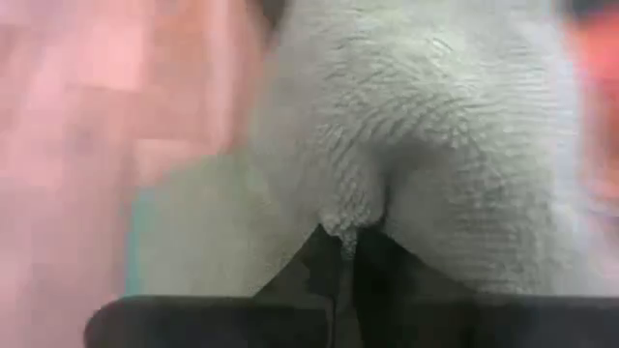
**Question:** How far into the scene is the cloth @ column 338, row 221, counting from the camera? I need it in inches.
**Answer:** 3.5 inches

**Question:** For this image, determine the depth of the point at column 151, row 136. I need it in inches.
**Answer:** 7.4 inches

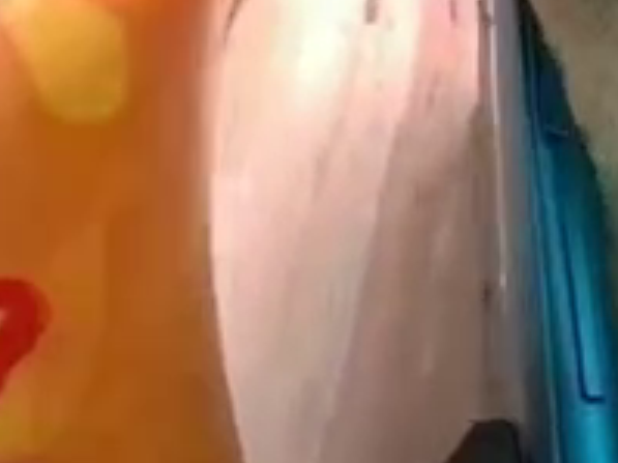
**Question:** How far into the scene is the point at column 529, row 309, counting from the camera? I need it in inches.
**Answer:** 3.9 inches

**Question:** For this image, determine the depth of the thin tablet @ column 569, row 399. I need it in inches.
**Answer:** 3.5 inches

